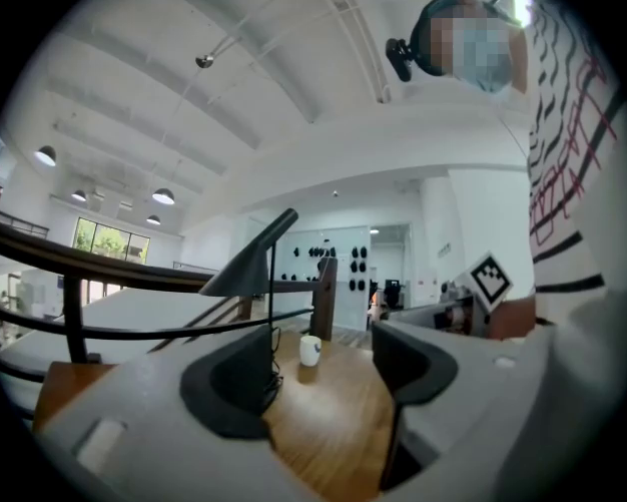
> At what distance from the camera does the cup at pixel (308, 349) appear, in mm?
512 millimetres
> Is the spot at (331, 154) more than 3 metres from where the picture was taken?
No
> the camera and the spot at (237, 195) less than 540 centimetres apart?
Yes
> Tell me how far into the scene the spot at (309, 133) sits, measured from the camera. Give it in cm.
218 centimetres
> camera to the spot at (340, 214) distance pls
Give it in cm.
387 centimetres
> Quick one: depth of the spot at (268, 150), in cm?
269 centimetres
